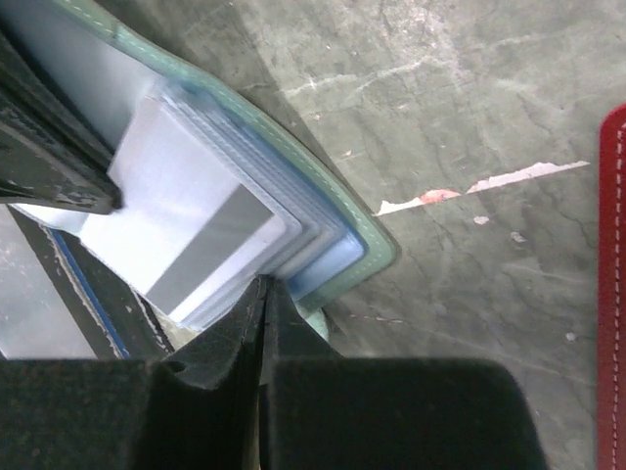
Prompt: What's the z-distance of the spot at pixel [362, 39] from the camera, in centimeters? Return JSON.
Response: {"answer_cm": 10.5}

Prompt: How much further away from here is the spot at pixel [297, 191] than the spot at pixel [243, 335], in centimeters? Return JSON.
Response: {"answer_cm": 3.4}

Prompt: Report the depth value at the spot at pixel [403, 248]. Report lengths in centimeters. Return JSON.
Response: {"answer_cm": 12.5}

Prompt: For the spot at pixel [304, 141] and the spot at pixel [179, 355], how much farther from the camera is the first, in centimeters? Return JSON.
Response: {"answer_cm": 4.9}

Prompt: Report the depth value at the spot at pixel [556, 321]. Report lengths in centimeters. Return JSON.
Response: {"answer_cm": 10.9}

